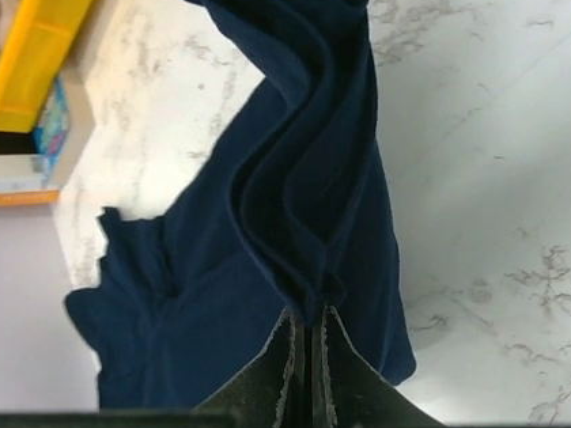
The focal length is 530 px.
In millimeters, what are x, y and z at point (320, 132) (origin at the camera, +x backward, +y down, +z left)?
(-140, -21, -9)

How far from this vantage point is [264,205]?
0.141 meters

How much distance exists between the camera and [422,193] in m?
0.289

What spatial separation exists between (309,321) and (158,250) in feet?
1.233

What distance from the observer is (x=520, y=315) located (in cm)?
24.8

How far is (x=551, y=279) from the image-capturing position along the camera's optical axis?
0.236 metres

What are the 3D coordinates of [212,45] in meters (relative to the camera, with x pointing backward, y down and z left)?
(-0.435, -0.132, 0.057)

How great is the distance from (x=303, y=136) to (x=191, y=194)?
30.6 centimetres

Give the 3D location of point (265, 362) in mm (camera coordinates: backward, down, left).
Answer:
(-102, 29, 4)

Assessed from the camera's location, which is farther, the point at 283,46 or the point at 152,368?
the point at 152,368

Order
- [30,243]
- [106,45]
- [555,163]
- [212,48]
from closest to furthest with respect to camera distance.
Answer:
[555,163], [212,48], [106,45], [30,243]

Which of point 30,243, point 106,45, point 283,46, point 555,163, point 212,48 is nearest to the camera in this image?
point 283,46

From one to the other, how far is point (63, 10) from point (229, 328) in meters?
0.374

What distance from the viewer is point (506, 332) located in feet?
0.829

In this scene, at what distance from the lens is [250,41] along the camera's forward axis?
14.5 cm

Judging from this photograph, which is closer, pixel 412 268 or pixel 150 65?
pixel 412 268

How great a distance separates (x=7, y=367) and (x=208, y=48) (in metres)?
0.443

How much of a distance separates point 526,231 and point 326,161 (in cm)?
14.5

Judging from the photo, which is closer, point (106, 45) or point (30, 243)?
point (106, 45)

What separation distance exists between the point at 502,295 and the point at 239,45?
0.589 ft

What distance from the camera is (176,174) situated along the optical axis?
0.487 meters

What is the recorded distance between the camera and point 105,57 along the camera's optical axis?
589 mm

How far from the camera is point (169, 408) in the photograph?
46.9 cm
